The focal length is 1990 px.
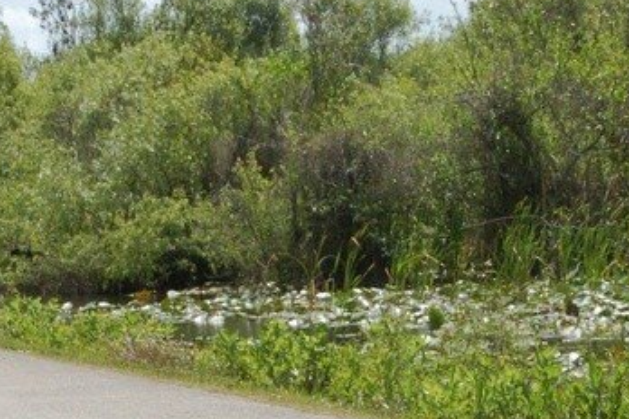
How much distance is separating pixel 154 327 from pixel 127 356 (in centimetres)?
388

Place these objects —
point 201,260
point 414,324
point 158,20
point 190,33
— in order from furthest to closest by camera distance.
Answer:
point 158,20 → point 190,33 → point 201,260 → point 414,324

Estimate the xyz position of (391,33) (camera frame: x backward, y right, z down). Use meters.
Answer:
(-52.70, 2.04, -4.67)

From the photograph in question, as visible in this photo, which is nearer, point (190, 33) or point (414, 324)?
point (414, 324)

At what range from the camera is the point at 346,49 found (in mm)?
37178

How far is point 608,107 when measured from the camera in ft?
106

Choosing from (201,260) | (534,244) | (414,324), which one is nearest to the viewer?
(414,324)

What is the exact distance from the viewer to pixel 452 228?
107 ft

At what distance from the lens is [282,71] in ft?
122

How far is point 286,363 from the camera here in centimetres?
1651

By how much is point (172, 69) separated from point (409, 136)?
32.8ft

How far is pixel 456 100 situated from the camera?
108ft

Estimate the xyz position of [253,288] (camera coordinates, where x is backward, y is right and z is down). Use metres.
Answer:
(-32.08, -0.98, 1.27)

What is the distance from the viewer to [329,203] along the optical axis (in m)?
33.3

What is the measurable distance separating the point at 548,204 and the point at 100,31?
1868 inches

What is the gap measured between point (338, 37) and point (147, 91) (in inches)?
223

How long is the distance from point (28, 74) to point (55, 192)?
29.5 metres

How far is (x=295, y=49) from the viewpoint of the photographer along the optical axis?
38.7 m

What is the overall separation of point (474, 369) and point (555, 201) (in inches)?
689

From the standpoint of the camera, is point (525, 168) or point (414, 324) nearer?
point (414, 324)

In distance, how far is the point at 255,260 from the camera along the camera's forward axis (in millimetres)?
33147

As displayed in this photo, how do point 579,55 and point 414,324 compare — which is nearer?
point 414,324

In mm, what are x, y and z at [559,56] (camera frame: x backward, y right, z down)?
(-32976, 4060, -2532)
